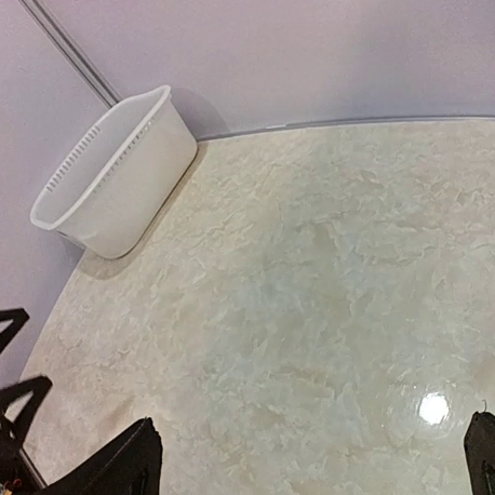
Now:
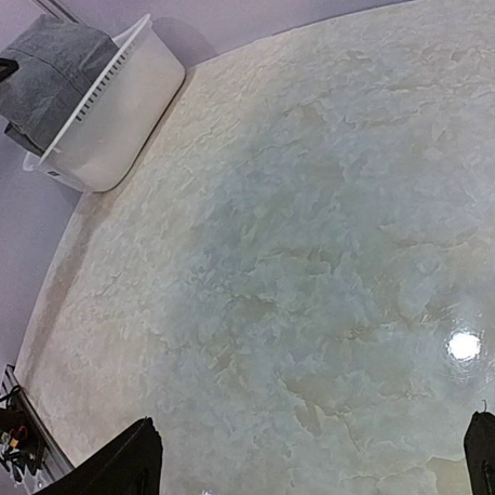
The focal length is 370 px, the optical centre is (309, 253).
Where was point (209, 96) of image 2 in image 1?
[221, 184]
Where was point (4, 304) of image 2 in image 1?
hidden
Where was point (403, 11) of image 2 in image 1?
[417, 133]
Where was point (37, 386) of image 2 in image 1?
[34, 436]
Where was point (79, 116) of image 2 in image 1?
[95, 189]
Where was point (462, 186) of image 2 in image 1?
[451, 337]
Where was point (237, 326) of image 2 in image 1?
[248, 430]
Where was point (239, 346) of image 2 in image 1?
[249, 447]
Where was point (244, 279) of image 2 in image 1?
[256, 389]
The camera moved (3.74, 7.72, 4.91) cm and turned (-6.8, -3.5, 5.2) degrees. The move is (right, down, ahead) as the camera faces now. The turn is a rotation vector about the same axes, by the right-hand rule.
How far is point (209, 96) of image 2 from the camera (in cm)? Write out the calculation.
Same point in image 1: (221, 184)
Lens distortion: too large to triangulate
Depth: about 54.4 cm
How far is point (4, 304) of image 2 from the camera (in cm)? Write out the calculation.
Same point in image 1: hidden, so can't triangulate
Depth: about 57.0 cm
